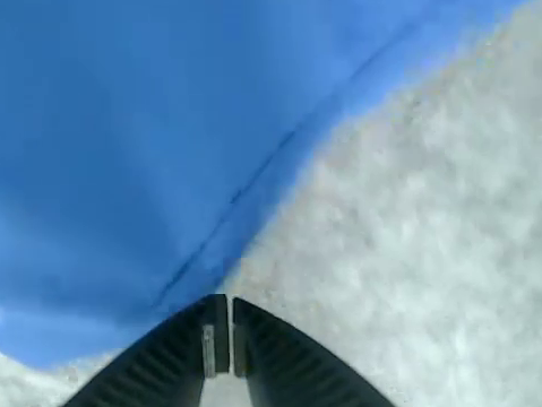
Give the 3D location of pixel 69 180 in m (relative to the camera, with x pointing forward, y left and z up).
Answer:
(0.131, 0.052, 0.006)

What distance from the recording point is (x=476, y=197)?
0.145 meters

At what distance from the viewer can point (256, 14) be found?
11.5 cm

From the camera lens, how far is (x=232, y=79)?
0.402 ft

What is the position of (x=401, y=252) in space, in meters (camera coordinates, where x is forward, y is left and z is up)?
(0.153, -0.039, -0.015)

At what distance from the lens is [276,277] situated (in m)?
0.154

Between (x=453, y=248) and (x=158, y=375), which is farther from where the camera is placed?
(x=453, y=248)

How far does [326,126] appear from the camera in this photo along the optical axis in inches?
5.13

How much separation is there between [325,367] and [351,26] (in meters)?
0.076

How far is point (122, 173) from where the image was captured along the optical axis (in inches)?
5.04

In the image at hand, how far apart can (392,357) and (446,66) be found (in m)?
0.101

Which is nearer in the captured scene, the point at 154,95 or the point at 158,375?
the point at 158,375

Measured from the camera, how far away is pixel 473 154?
0.454 ft

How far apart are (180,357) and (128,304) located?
4.6 centimetres

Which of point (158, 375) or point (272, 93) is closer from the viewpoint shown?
point (158, 375)

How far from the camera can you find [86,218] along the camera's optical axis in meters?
0.133

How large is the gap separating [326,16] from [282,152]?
0.112 ft

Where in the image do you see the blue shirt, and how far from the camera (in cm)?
(123, 120), 12.5 cm
